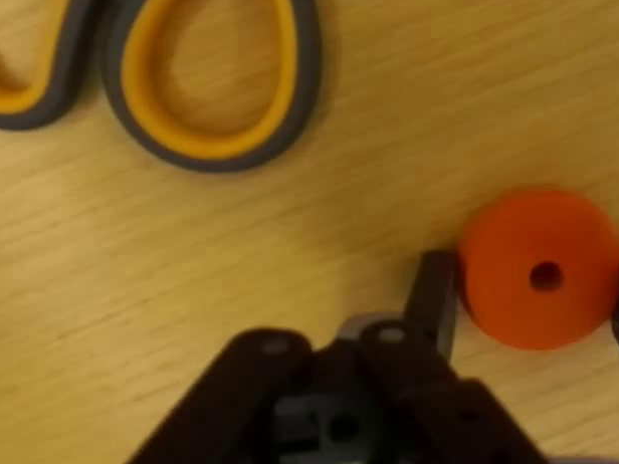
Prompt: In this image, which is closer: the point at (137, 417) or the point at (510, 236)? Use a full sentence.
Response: Depth-wise, of the point at (137, 417) and the point at (510, 236), the nearer is the point at (510, 236).

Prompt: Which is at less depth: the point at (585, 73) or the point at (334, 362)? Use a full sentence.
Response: The nearer to the camera, of the point at (585, 73) and the point at (334, 362), is the point at (334, 362).

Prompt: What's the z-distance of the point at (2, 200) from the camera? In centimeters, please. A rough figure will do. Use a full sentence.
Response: The camera sees the point at (2, 200) at a depth of 16 centimetres.

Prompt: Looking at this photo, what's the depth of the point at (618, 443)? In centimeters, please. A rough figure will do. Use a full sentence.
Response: Looking through the camera, the point at (618, 443) is about 17 centimetres away.

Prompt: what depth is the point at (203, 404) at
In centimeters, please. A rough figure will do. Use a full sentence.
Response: The point at (203, 404) sits 11 centimetres from the camera.

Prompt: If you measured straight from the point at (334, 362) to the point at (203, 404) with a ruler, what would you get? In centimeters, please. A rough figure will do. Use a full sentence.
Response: distance from the point at (334, 362) to the point at (203, 404) is roughly 2 centimetres

